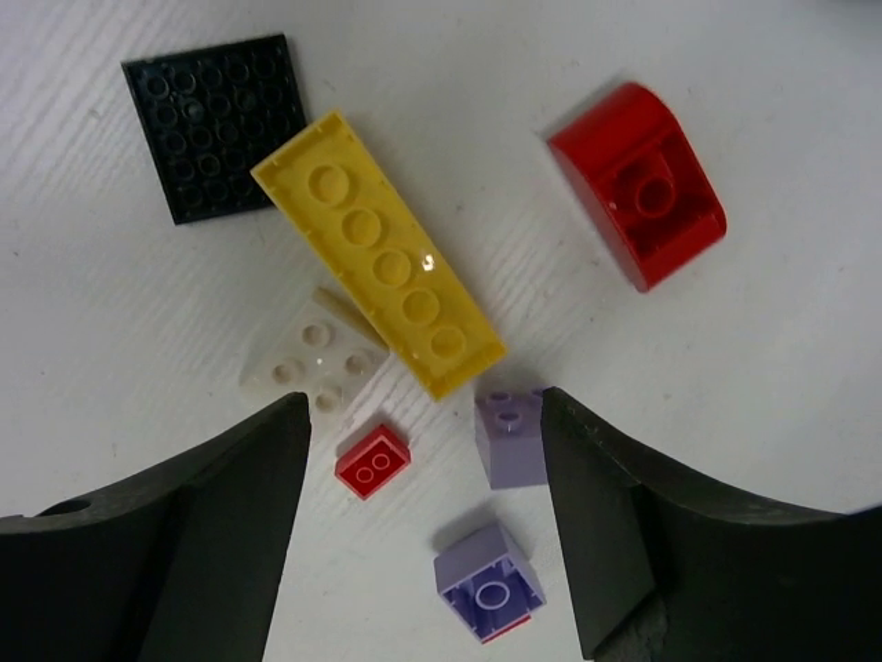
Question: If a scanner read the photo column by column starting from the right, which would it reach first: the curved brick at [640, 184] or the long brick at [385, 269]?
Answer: the curved brick

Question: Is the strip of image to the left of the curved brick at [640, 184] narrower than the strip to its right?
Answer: no

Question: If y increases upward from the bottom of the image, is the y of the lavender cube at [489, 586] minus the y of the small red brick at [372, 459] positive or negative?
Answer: negative

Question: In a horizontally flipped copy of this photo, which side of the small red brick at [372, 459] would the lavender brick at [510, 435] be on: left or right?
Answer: left

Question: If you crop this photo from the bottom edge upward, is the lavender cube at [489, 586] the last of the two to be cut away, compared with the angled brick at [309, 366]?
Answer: no

